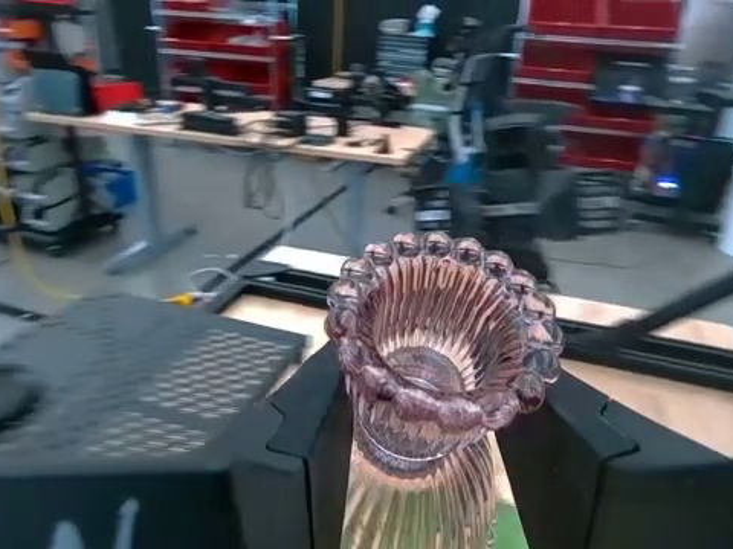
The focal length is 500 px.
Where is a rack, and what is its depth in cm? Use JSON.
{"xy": [234, 37], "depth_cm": 487.8}
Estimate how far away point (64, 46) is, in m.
2.406
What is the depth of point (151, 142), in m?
2.678
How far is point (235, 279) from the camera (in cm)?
75.5
